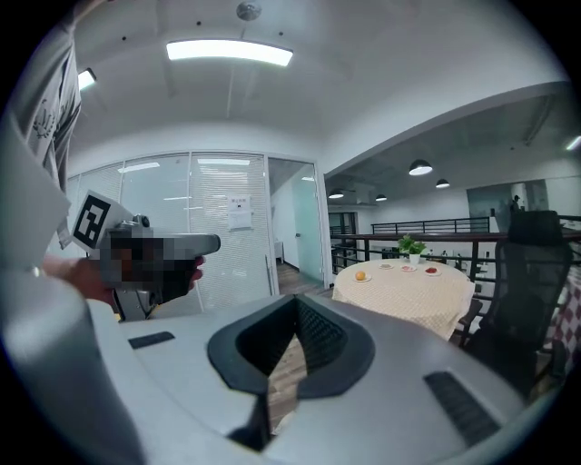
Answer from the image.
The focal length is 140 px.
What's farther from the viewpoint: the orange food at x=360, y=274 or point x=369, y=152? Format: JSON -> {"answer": "point x=369, y=152"}
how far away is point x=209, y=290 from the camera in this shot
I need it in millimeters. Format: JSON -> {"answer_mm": 1669}
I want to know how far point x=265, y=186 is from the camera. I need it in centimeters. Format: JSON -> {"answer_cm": 204.3}
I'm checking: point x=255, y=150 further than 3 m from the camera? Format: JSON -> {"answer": false}
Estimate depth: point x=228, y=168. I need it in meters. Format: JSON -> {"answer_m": 1.820}
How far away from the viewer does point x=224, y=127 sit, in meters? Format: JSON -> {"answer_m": 1.808}
